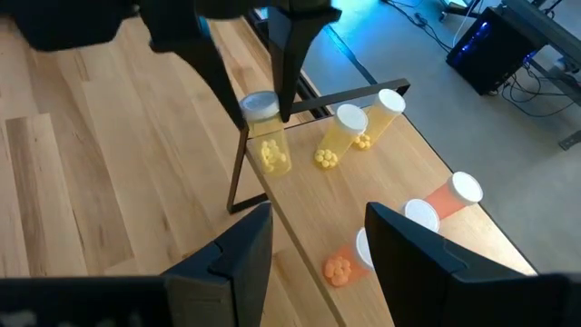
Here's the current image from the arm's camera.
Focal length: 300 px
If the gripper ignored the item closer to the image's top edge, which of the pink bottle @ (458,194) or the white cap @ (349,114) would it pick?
the pink bottle
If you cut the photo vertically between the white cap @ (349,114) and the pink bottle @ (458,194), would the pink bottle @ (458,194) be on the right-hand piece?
yes
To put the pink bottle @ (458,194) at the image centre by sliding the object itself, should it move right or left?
left
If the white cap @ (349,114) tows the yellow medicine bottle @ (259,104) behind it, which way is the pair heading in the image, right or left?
right
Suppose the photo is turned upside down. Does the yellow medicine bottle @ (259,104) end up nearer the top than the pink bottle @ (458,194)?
no
